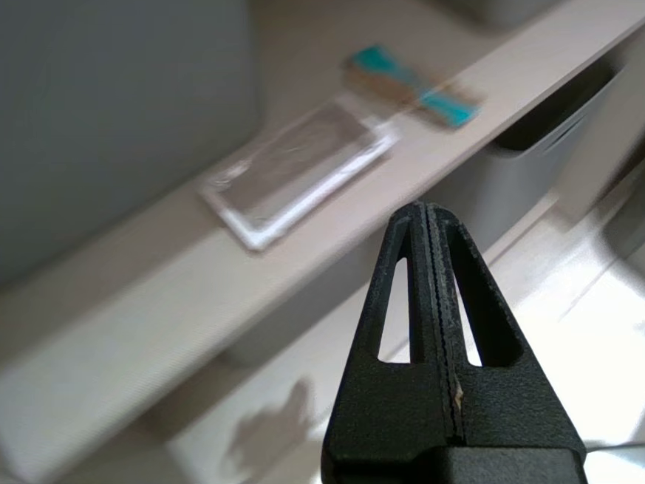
the packet located at (298, 171) camera depth (mm): 414
depth of the teal scrap located at (412, 93) (mm): 455
less depth (the spot at (185, 431) vs the spot at (343, 200)): spot at (343, 200)
distance between the packet located at (298, 171) and the spot at (242, 62) (mm): 99
direct distance the spot at (343, 200)–the teal scrap located at (412, 93) (mm): 140
the spot at (5, 246) z-depth (mm): 312
the spot at (88, 250) vs the spot at (103, 151) farther: spot at (88, 250)
the spot at (242, 62) distance from lens (mm): 354
